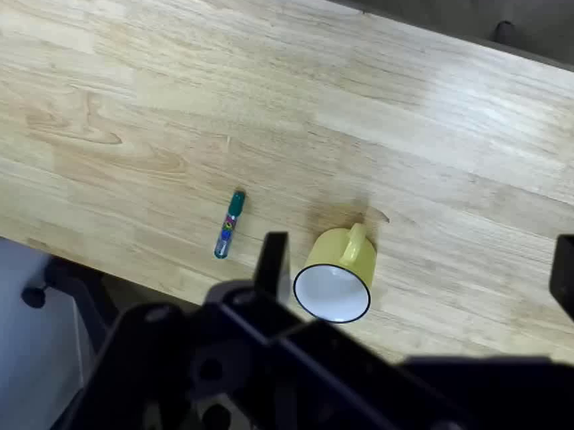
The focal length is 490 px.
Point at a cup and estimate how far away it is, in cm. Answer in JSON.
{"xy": [333, 281], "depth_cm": 59.2}
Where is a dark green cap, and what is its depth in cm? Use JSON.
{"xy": [235, 207], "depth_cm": 65.1}
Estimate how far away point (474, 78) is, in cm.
50.6
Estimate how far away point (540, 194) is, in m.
0.554
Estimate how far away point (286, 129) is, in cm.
58.8
